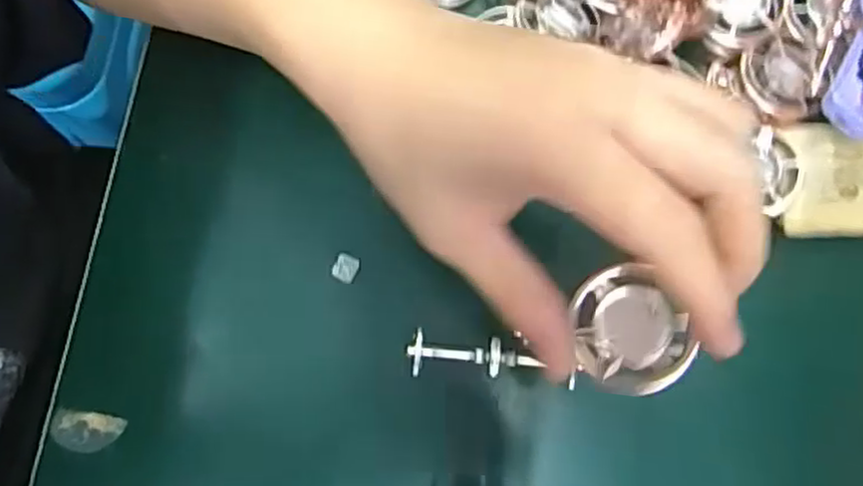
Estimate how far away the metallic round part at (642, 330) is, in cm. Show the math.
Edge pixels: (634, 263), (634, 396)
Real size: about 4.1 cm
Size in pixels = 396 - 263 = 133 px
Focal length: about 690 px
Distance = focal length * real size / size in pixels = 690 * 4.1 / 133 = 21.3 cm
